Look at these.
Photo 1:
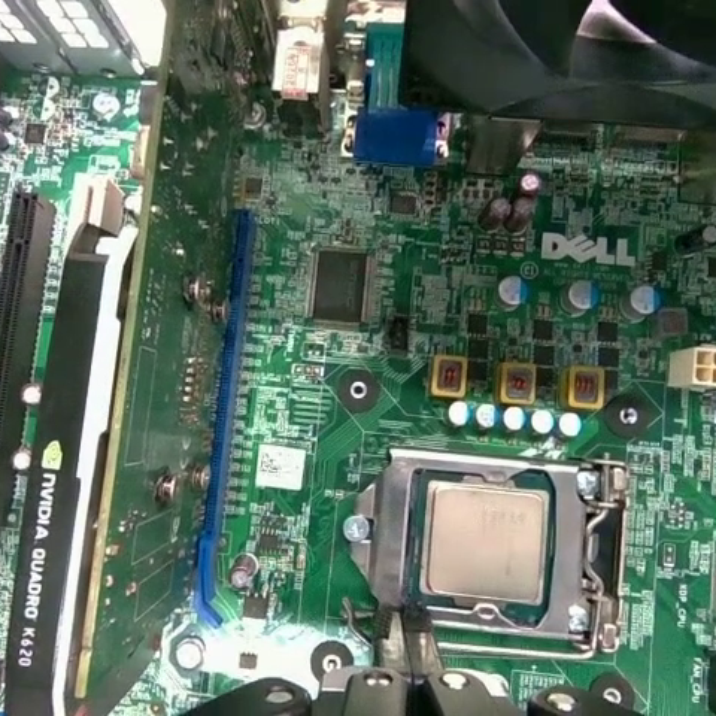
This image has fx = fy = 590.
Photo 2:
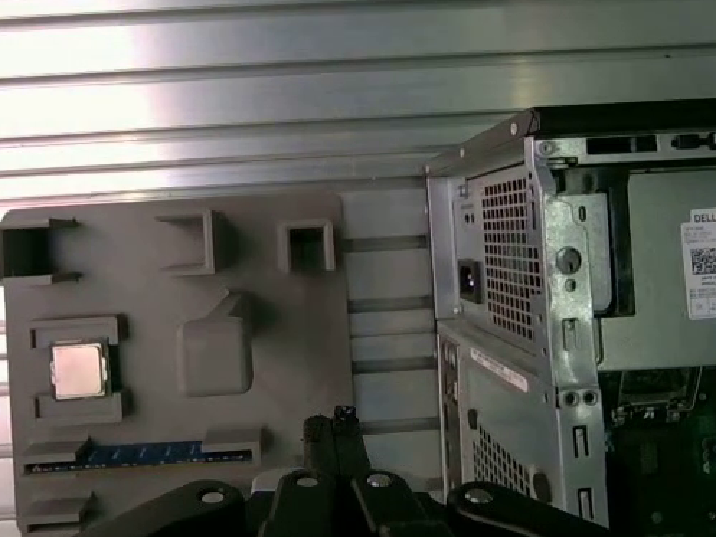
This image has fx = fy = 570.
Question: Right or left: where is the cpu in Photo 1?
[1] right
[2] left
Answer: 1

